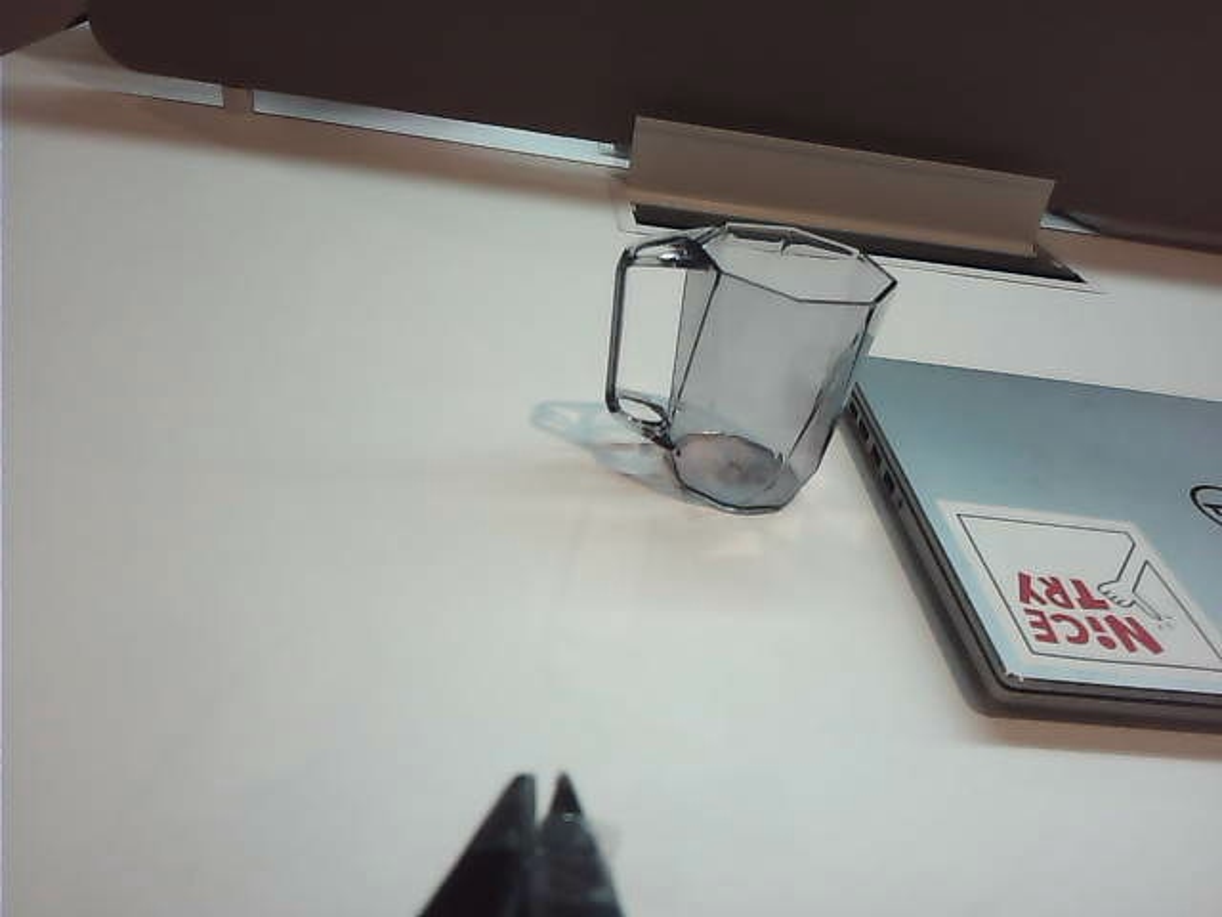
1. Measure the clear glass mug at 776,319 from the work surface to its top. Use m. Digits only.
0.104
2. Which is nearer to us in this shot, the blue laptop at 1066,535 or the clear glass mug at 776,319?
clear glass mug
